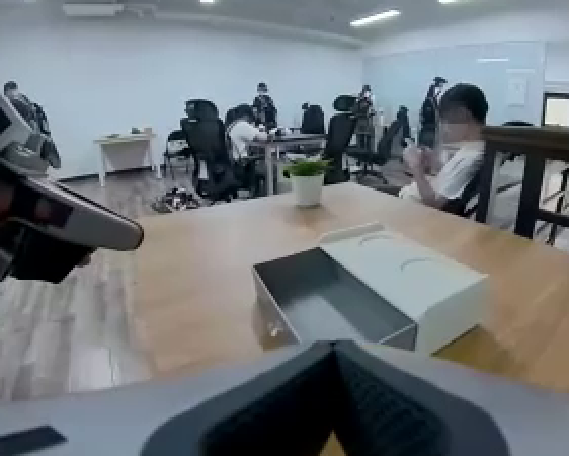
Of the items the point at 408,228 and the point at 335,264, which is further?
the point at 408,228

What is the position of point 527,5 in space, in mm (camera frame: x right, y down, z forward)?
(3800, -3494, 3140)

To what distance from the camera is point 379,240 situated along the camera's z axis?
52.7 centimetres

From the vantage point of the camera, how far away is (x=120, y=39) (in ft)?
14.698

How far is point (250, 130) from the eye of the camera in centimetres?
271.1

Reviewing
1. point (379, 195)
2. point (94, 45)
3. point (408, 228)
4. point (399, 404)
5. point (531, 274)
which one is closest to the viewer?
point (399, 404)

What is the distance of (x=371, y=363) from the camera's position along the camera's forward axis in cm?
9.4

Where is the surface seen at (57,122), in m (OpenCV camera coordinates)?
(-3.853, -1.628, 4.438)

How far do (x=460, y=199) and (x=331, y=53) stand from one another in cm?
602.5

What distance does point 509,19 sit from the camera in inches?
136.27

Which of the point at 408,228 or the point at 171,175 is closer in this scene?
the point at 408,228

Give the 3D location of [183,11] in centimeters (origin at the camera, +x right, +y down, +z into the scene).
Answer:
(-195.7, -382.6, 466.5)

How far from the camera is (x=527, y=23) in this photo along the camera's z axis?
3.256 metres

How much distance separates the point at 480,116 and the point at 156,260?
1407 millimetres

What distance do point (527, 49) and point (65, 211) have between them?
19.048ft

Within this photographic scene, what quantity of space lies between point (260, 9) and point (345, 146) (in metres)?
4.453

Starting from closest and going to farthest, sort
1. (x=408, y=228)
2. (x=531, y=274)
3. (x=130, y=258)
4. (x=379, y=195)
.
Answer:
(x=531, y=274) → (x=408, y=228) → (x=379, y=195) → (x=130, y=258)

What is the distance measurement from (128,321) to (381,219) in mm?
1553

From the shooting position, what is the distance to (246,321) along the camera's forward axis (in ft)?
1.533

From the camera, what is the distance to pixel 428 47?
4.854 metres

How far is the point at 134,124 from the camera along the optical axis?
16.292 ft

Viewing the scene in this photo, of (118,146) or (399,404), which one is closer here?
(399,404)

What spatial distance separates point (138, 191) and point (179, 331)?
4.328 metres
